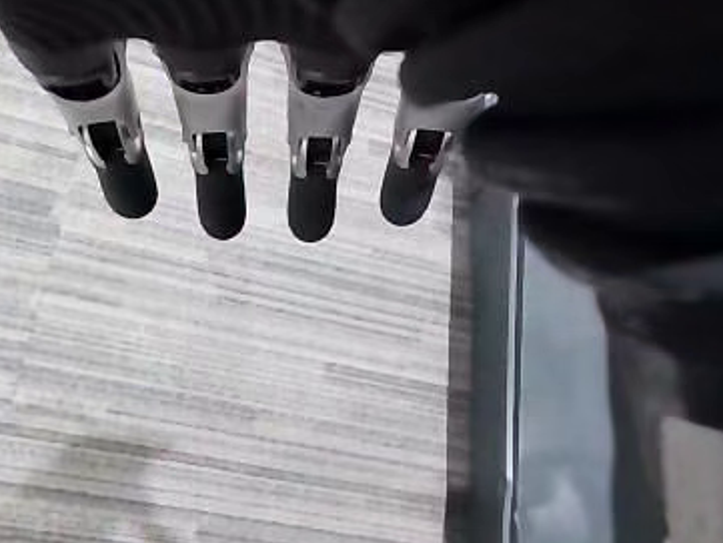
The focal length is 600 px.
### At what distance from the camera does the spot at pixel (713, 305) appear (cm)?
7.1 centimetres.

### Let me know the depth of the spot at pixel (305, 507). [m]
0.580 metres.

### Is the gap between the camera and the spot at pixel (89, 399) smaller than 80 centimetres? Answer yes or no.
Yes.

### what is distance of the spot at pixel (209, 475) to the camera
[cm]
56.2 centimetres.

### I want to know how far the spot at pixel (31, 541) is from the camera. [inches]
19.0 inches.

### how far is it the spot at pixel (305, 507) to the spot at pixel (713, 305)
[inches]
22.3 inches.

